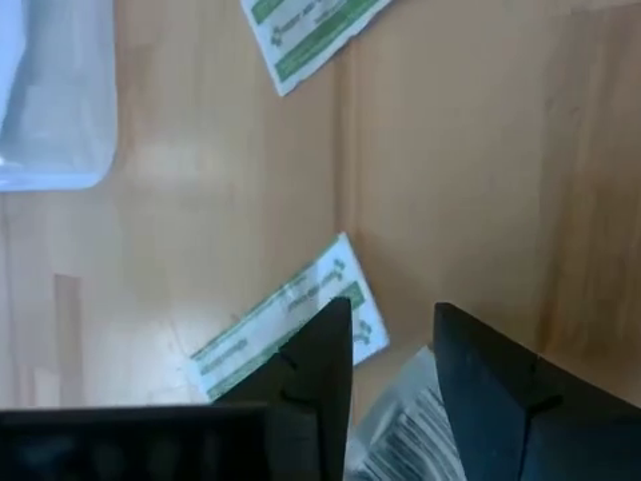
Operator: Please estimate how far the green-printed strip at pixel x=335, y=24 lies ahead of the gripper tips along its pointing axis. Report lengths in mm. Leave out the unit.
Robot: 49
Operator: Looking at the image, does the green-printed strip at pixel x=335, y=24 sit to the right of the end effector? Reply YES or NO.
Robot: NO
Operator: Is it an upward or downward move in the gripper's image to point at the green-printed strip at pixel x=335, y=24?
Robot: up
